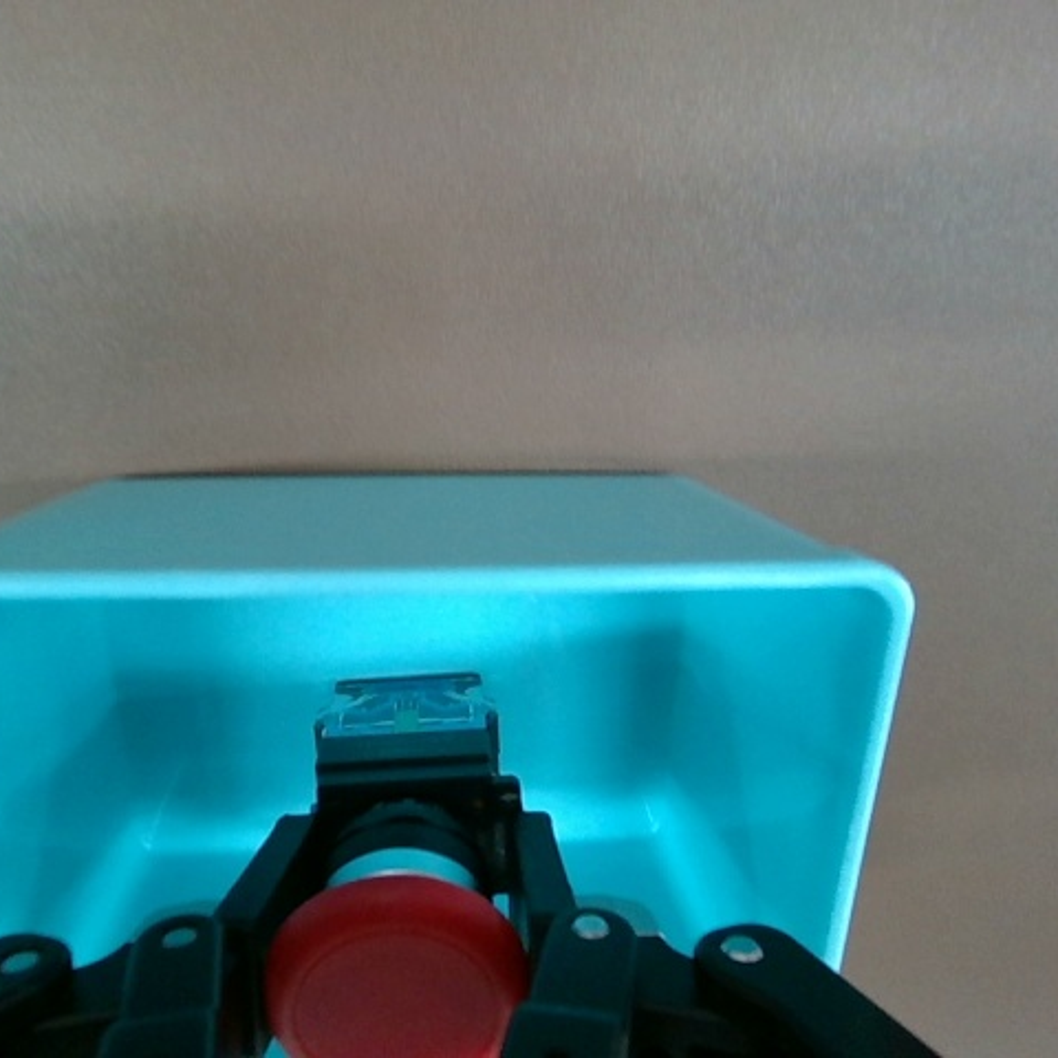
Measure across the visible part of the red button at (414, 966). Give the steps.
Real size ≈ 3.5 cm
Endpoints: (267, 966), (525, 966)
Size in pixels = 525 − 267 = 258 px
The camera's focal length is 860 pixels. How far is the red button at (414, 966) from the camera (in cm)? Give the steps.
Depth = focal length × real size ÷ size in pixels = 860 × 3.5 ÷ 258 = 11.7 cm
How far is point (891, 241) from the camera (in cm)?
16.8
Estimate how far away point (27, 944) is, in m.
0.11
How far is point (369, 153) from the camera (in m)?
0.16
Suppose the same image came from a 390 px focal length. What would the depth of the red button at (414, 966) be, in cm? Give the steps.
Depth = focal length × real size ÷ size in pixels = 390 × 3.5 ÷ 258 = 5.3 cm
